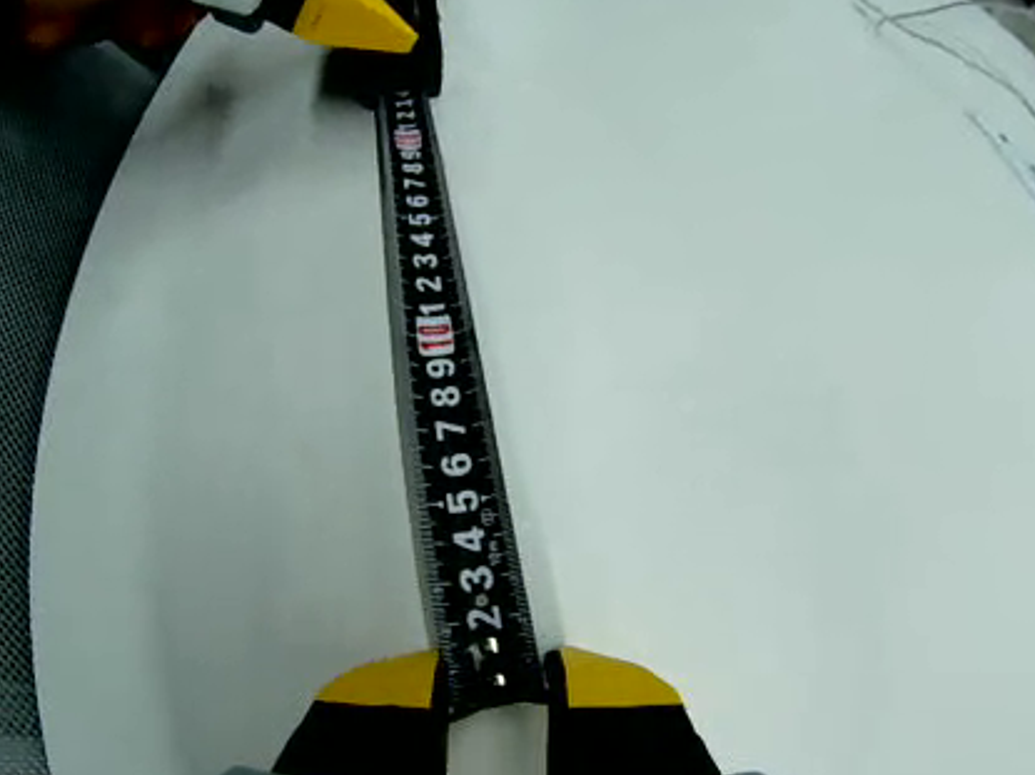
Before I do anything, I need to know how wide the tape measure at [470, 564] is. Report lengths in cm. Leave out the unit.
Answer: 2
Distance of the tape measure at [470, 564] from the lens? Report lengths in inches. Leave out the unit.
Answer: 5
